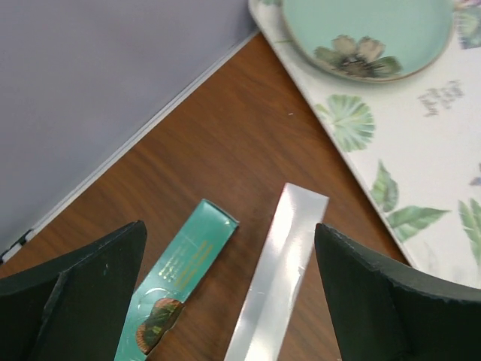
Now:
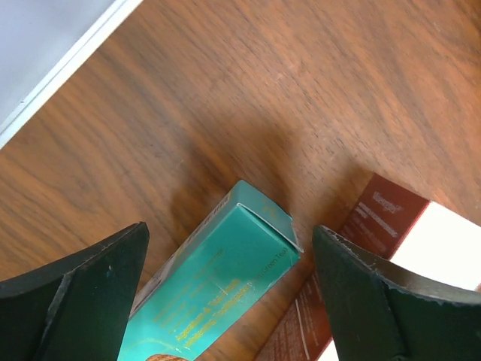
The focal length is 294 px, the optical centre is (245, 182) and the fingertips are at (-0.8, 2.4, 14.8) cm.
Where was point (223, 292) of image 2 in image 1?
[199, 250]
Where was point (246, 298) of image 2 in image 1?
[212, 252]
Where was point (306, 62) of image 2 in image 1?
[235, 145]
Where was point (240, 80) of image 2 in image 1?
[203, 155]
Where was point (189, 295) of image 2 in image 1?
[181, 253]
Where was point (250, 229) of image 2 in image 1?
[211, 212]
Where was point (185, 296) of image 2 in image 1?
[178, 254]
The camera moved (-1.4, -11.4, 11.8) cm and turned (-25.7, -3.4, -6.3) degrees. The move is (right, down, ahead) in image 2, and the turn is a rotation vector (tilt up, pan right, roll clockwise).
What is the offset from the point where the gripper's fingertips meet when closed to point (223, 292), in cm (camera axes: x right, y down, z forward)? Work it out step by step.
In image 1: (199, 250)
Lens distortion: small
Corrected for the turn = (199, 250) rotated by (25.7, 3.4, 6.3) degrees = (217, 112)
Parallax in y = 112 - 292 = -180 px
Pixels from centre = 112 - 182 = -70 px
Depth = (focal length · move down - pixels from centre · move ahead) / parallax = (294 · (-11.4) - (-70) · 11.8) / (-180) = (-3351.6 - (-826)) / (-180) = -2525.6 / (-180) = 14.0 cm
Right of the camera = (x - centre x) · depth / focal length = (223 - 245) · 14.0 / 294 = -1.0 cm
Down from the camera = (y - centre y) · depth / focal length = (292 - 182) · 14.0 / 294 = 5.2 cm
Offset = (right, down, depth) - fingertips = (-1.0, 5.2, 14.0) - (-0.8, 2.4, 14.8) = (-0.2, 2.8, -0.8) cm
Would closing now pinch that exact spot? maybe
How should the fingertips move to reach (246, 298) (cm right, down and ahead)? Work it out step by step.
In image 1: (212, 252)
Lens distortion: small
Corrected for the turn = (212, 252) rotated by (25.7, 3.4, 6.3) degrees = (230, 115)
Parallax in y = 115 - 298 = -183 px
Pixels from centre = 115 - 182 = -67 px
Depth = (focal length · move down - pixels from centre · move ahead) / parallax = (294 · (-11.4) - (-67) · 11.8) / (-183) = (-3351.6 - (-790.6)) / (-183) = -2561 / (-183) = 14.0 cm
Right of the camera = (x - centre x) · depth / focal length = (246 - 245) · 14.0 / 294 = 0.0 cm
Down from the camera = (y - centre y) · depth / focal length = (298 - 182) · 14.0 / 294 = 5.5 cm
Offset = (right, down, depth) - fingertips = (0.0, 5.5, 14.0) - (-0.8, 2.4, 14.8) = (0.8, 3.1, -0.8) cm
Would closing now pinch that exact spot? maybe
